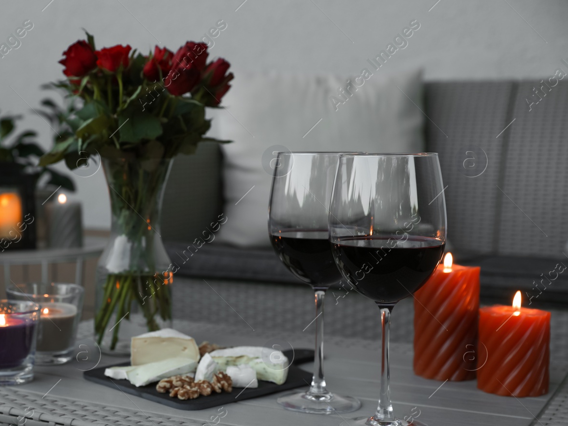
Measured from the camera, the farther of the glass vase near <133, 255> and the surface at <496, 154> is the surface at <496, 154>.
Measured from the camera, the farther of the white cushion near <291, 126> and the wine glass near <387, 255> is the white cushion.
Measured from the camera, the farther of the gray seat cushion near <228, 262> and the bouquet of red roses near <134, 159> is the gray seat cushion.
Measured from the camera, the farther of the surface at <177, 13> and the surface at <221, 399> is the surface at <177, 13>.
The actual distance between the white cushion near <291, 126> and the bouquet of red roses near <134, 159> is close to 1.1 metres.
